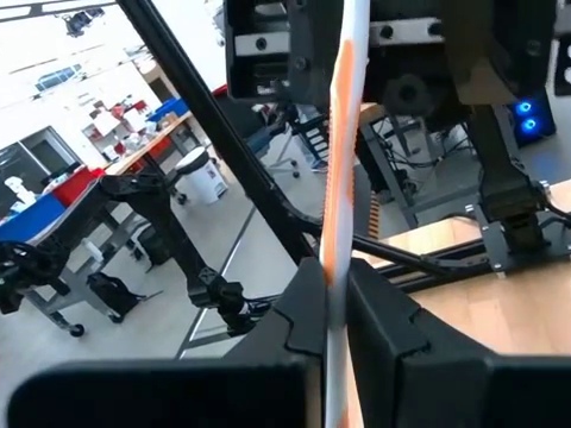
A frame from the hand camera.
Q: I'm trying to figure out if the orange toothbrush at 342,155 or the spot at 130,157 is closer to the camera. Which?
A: orange toothbrush at 342,155
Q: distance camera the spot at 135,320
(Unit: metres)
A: 3.34
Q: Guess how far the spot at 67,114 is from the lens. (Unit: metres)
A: 4.63
